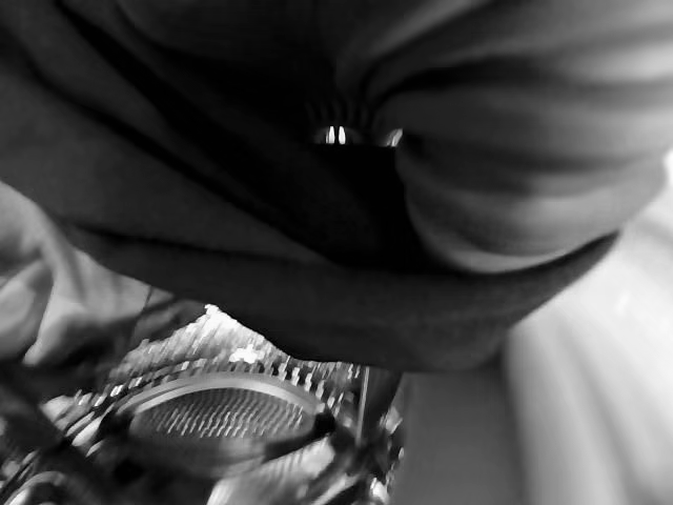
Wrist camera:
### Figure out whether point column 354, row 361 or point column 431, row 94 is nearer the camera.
Point column 431, row 94

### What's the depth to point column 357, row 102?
7.1 cm

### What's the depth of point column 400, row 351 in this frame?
7.6 cm

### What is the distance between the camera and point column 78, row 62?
6.8 cm

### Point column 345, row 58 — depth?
6.1 cm

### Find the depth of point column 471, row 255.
6.5 cm

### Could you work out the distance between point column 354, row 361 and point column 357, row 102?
6.2 cm

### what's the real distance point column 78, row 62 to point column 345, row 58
5.7 cm

